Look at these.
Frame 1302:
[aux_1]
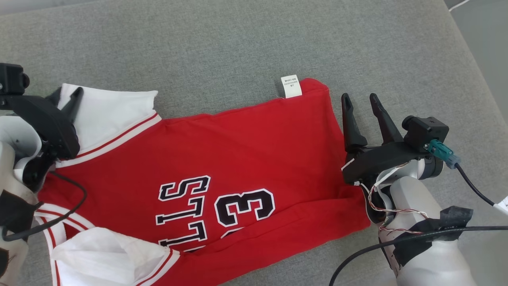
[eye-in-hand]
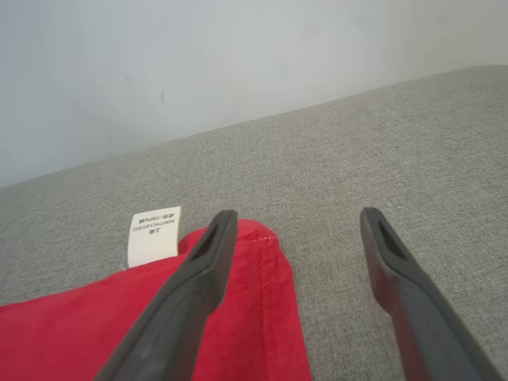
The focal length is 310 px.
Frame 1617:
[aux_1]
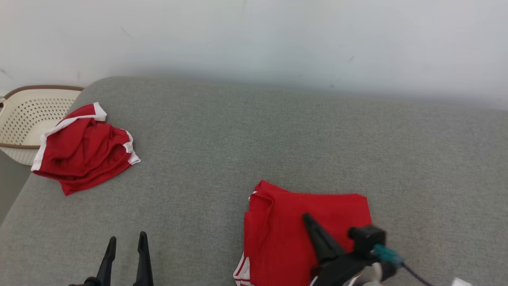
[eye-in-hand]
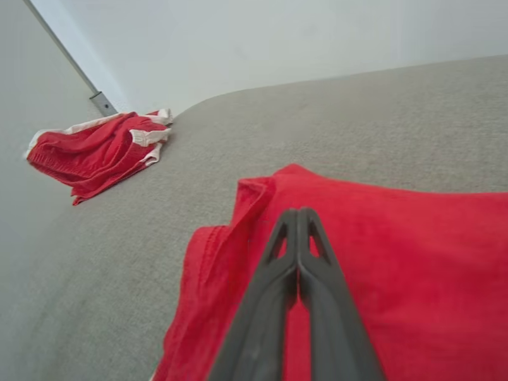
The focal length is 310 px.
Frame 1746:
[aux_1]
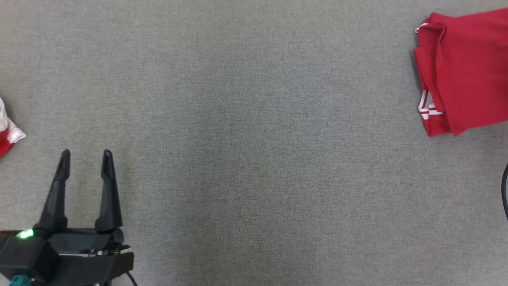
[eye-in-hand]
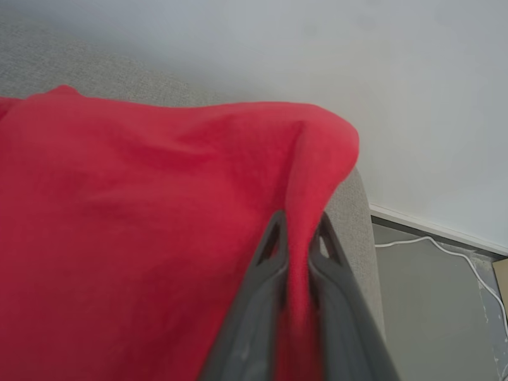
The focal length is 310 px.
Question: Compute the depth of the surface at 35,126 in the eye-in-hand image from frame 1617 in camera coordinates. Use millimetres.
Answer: Approx. 934 millimetres

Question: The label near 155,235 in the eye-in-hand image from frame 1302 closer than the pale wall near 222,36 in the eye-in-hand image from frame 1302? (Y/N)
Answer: Y

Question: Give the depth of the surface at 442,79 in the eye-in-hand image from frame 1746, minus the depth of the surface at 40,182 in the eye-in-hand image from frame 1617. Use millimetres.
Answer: -509 millimetres

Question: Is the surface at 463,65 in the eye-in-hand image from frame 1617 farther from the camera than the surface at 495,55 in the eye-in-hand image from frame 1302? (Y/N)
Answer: N

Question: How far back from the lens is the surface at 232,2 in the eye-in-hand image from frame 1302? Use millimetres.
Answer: Approx. 378 millimetres

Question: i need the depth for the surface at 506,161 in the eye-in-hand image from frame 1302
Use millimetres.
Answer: Approx. 172 millimetres

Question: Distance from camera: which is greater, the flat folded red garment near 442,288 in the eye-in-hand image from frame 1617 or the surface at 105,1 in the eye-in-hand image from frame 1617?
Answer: The surface at 105,1 in the eye-in-hand image from frame 1617

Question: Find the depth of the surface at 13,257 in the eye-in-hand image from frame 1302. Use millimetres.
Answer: Approx. 219 millimetres

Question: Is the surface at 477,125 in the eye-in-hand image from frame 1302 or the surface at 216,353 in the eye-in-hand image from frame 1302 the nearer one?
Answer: The surface at 216,353 in the eye-in-hand image from frame 1302

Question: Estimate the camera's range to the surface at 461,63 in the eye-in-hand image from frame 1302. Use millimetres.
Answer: Approx. 417 millimetres

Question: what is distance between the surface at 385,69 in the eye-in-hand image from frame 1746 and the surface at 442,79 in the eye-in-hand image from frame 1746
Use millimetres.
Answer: Approx. 92 millimetres

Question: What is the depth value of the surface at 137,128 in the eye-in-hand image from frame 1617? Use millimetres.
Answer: Approx. 432 millimetres

